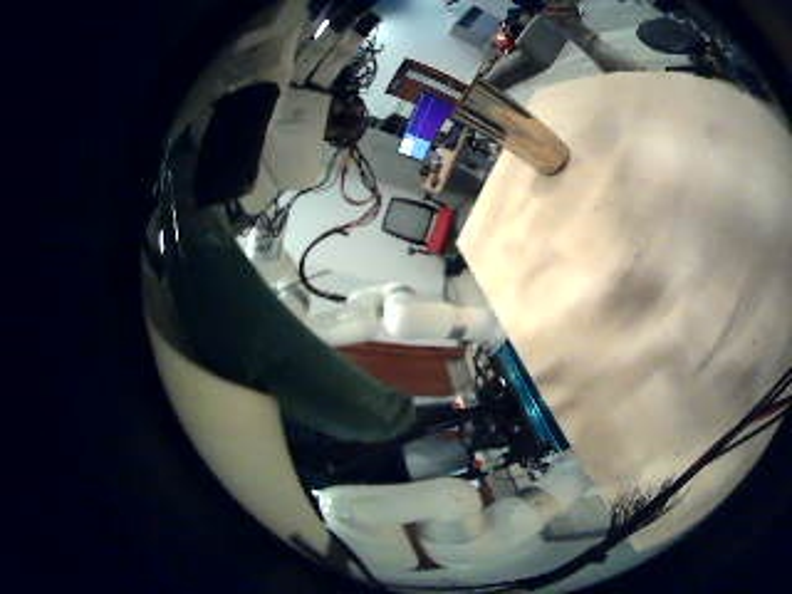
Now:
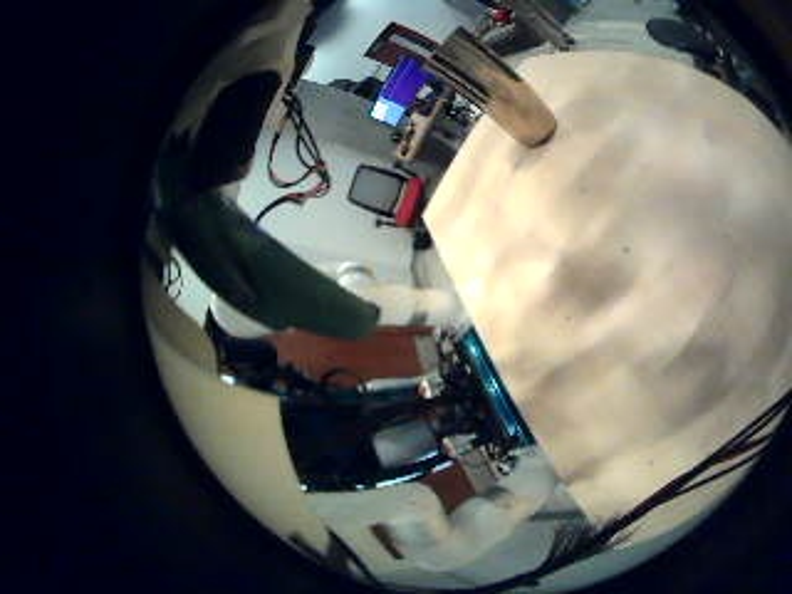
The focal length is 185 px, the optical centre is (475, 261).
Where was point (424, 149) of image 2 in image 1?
[451, 181]
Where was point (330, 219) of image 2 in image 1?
[369, 248]
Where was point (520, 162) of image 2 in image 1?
[541, 189]
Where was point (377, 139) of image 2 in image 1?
[407, 173]
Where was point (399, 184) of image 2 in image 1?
[429, 214]
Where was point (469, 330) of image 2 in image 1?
[504, 344]
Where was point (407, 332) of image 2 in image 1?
[440, 356]
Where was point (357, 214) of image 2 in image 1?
[392, 243]
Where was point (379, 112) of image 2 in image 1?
[406, 147]
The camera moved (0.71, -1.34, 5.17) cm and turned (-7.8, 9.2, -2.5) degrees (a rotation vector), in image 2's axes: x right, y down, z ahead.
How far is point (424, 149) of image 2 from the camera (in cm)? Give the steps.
Same point in image 1: (451, 181)
Lens distortion: too large to triangulate
Depth by eye ≈ 215.9 cm
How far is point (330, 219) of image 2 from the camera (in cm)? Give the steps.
Same point in image 1: (369, 248)
Lens distortion: too large to triangulate
Depth by eye ≈ 167.9 cm
